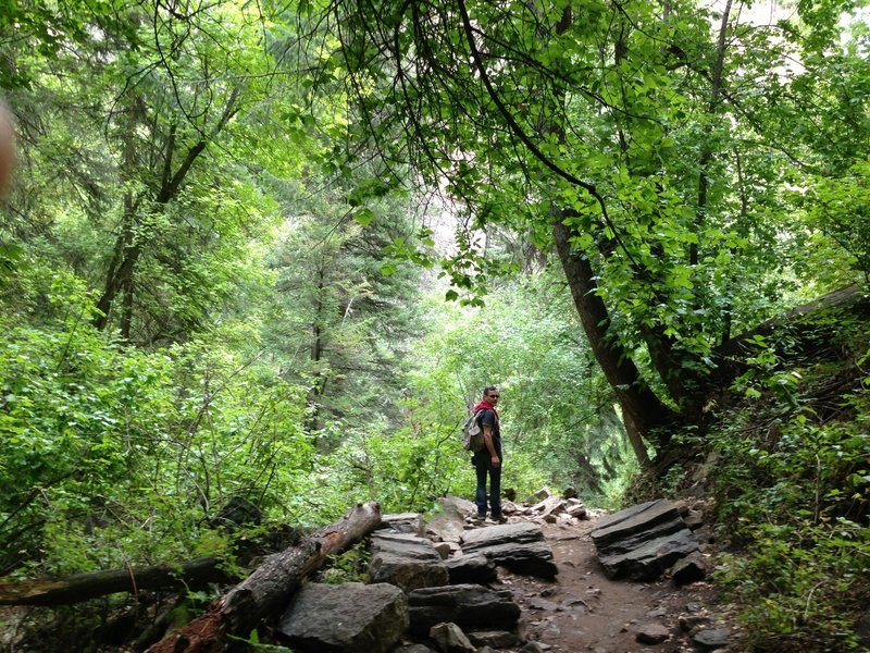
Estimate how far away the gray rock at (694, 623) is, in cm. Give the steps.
Edge pixels: (678, 625), (708, 619)
Physical size ~ 26.0 cm
Size in pixels = sqrt((708 - 678)**2 + (625 - 619)**2) = 31 px
Focal length ~ 590 px
Depth = focal length * physical size / size in pixels = 590 * 26.0 / 31 = 494.8 cm
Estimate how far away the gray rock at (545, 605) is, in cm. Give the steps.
Edge pixels: (529, 601), (561, 608)
Physical size ~ 33.9 cm
Size in pixels = sqrt((561 - 529)**2 + (608 - 601)**2) = 33 px
Depth = focal length * physical size / size in pixels = 590 * 33.9 / 33 = 606.1 cm
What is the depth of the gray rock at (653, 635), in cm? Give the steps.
Edge pixels: (635, 633), (670, 633)
Physical size ~ 28.9 cm
Size in pixels = 670 - 635 = 35 px
Depth = focal length * physical size / size in pixels = 590 * 28.9 / 35 = 487.2 cm
